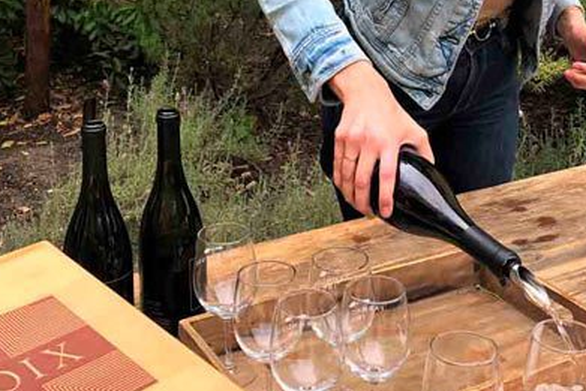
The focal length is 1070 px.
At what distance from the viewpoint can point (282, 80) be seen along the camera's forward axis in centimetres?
424

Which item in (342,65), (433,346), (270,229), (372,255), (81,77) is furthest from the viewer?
(81,77)

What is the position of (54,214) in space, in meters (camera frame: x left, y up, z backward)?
(0.73, -0.06, -3.27)

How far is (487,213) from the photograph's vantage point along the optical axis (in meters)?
1.89

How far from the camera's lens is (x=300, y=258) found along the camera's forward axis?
164 centimetres

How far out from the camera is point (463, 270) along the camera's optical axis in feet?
5.24

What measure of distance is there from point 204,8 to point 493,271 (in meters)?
2.80

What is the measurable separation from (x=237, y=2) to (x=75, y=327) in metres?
2.97

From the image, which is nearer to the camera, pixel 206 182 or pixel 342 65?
pixel 342 65

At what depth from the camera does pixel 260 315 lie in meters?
1.26

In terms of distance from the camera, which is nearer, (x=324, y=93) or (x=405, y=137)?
(x=405, y=137)

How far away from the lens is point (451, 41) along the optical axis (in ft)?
6.15

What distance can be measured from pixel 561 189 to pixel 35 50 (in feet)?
8.89

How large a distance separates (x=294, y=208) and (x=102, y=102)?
1571 mm

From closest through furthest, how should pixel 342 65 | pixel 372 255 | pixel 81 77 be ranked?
pixel 342 65 → pixel 372 255 → pixel 81 77

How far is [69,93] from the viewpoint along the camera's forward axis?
4.67m

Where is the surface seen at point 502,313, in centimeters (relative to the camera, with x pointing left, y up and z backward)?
(-30, -17, -154)

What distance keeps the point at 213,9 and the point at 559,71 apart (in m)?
1.30

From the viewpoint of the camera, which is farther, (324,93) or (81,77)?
(81,77)

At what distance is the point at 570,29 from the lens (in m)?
2.04

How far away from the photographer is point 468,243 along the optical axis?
4.32 feet

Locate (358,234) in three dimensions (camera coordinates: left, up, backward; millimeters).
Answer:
(-109, -65, -1763)

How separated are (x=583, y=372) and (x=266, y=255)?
0.63 metres
